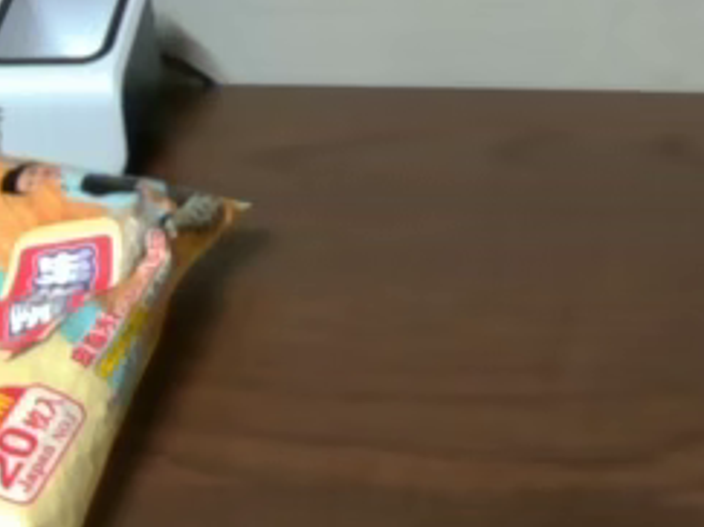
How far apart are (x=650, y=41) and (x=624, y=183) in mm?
133

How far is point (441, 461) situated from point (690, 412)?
9.5 cm

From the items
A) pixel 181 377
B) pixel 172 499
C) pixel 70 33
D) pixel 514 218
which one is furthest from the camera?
pixel 70 33

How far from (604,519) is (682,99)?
35.0cm

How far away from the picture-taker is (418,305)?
40.9cm

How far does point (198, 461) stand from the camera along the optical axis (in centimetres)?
34.3

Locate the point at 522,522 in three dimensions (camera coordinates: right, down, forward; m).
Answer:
(0.057, 0.085, 0.307)

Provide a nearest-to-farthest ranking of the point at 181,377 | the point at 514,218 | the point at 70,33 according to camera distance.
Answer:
the point at 181,377 → the point at 514,218 → the point at 70,33

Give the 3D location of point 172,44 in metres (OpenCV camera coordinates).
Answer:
(-0.115, -0.143, 0.624)

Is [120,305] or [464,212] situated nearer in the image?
[120,305]

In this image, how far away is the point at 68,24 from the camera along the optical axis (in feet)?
1.732

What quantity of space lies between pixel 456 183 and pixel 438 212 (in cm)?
3.3

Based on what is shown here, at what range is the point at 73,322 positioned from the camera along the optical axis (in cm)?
34.7

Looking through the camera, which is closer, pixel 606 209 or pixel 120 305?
pixel 120 305

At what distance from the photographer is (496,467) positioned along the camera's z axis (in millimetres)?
327

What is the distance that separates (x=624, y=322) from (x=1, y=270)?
0.254m

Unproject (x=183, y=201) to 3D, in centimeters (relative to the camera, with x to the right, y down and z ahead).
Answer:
(-6.9, -2.7, 40.6)

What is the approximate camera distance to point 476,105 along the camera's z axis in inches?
22.89

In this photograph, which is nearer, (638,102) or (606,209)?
(606,209)

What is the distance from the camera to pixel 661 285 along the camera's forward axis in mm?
408

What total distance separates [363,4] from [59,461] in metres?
0.376

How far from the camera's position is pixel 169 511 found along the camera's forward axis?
0.325 metres

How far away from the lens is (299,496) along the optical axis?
324mm
